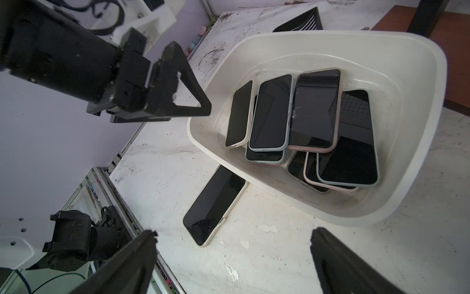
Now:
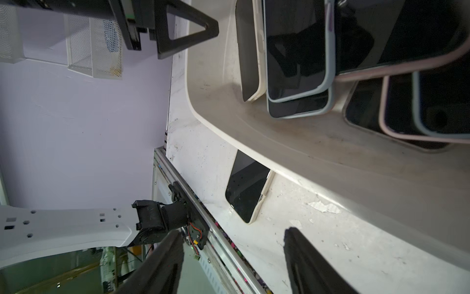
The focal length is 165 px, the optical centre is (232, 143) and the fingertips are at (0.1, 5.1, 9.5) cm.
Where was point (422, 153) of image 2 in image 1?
[319, 194]
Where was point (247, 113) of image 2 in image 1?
[225, 155]
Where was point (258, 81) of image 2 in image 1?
[244, 135]
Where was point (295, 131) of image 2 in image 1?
[258, 173]
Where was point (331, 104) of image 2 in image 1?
[282, 160]
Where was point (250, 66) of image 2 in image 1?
[238, 126]
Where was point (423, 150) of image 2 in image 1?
[319, 193]
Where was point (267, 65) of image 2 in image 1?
[252, 129]
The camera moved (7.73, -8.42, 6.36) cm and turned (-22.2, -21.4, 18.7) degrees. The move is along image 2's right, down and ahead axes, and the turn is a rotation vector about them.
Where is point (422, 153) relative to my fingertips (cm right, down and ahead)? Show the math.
Same point in image 1: (319, 194)
Lens distortion: small, but non-square pixels can throw off triangulation
Estimated depth ≈ 13.0 cm
Right of the camera = (x - centre x) · depth / focal length = (422 - 232) · 13.0 / 165 = 15.0 cm
Down from the camera = (y - centre y) · depth / focal length = (153 - 143) · 13.0 / 165 = 0.8 cm
From the fingertips = (right, down, depth) - fingertips = (15.0, 0.8, 13.0) - (0.1, 5.1, 9.5) = (14.9, -4.3, 3.5) cm
Between the fingers? no
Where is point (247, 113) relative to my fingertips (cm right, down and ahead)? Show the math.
Same point in image 1: (225, 155)
Lens distortion: small
Corrected for the turn = (225, 155) rotated by (22.2, 21.4, -18.7) degrees = (283, 79)
Disparity in x = 283 - 247 = 36 px
Pixels from centre = 283 - 232 = 51 px
Depth = (focal length · move right - pixels from centre · move ahead) / disparity = (165 · 7.73 - 51 · 6.36) / 36 = (1275.45 - 324.36) / 36 = 951.09 / 36 = 26.4 cm
Right of the camera ≈ 2.4 cm
Down from the camera ≈ -4.6 cm
From the fingertips = (right, down, depth) - fingertips = (2.4, -4.6, 26.4) - (0.1, 5.1, 9.5) = (2.3, -9.7, 16.9) cm
Between the fingers? no
